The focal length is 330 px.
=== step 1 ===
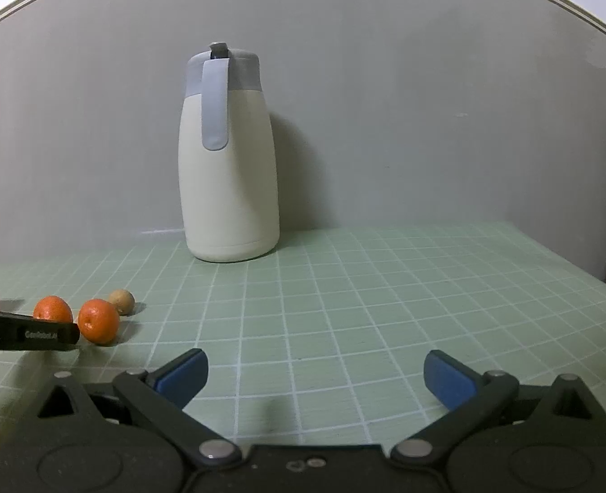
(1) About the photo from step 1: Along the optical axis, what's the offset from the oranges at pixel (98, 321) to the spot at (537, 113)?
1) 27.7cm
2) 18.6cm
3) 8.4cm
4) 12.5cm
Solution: 1
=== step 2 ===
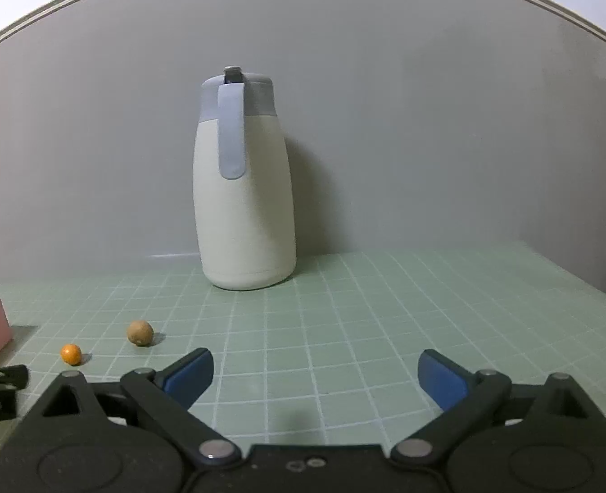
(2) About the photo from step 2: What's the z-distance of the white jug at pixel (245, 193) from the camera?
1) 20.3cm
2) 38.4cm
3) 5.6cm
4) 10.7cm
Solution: 2
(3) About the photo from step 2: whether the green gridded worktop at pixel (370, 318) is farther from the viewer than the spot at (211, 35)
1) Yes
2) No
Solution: 2
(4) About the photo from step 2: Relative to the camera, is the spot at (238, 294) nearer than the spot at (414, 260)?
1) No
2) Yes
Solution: 2
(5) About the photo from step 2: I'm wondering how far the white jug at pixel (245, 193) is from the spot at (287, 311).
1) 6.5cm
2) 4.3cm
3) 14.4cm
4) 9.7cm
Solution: 3
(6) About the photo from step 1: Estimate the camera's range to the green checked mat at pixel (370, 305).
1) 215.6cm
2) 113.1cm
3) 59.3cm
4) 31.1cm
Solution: 4
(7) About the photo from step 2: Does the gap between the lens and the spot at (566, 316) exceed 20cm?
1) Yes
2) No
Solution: 1
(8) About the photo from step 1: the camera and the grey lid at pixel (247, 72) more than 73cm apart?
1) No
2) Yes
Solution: 1
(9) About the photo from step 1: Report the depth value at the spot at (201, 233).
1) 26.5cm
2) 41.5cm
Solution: 2
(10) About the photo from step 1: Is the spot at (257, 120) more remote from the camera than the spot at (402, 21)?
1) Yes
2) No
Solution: 2
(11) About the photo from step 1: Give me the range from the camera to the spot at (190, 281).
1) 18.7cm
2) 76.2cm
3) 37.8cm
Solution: 3
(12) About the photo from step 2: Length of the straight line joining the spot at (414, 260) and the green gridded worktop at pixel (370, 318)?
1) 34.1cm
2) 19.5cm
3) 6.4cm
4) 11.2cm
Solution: 2
